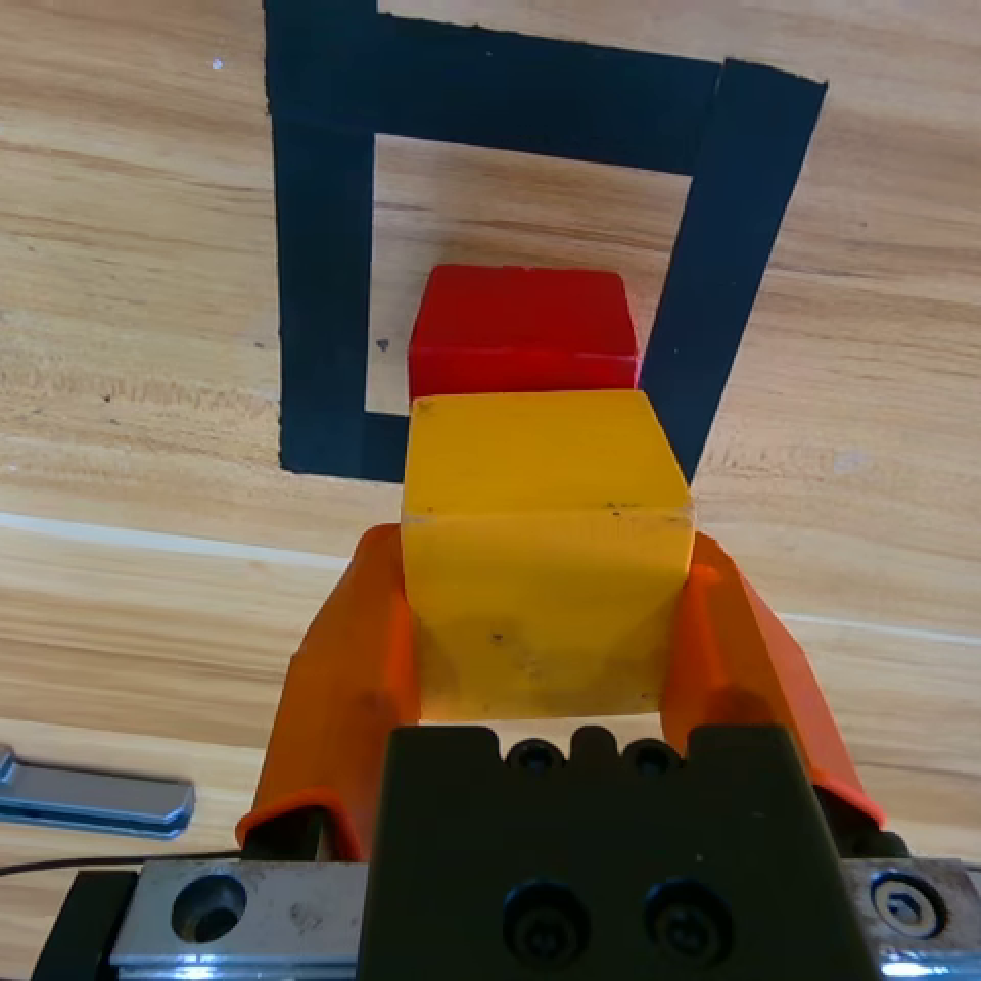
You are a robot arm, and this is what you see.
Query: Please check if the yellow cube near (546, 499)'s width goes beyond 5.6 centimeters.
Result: Nope.
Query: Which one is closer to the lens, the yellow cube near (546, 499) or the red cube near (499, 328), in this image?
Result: The yellow cube.
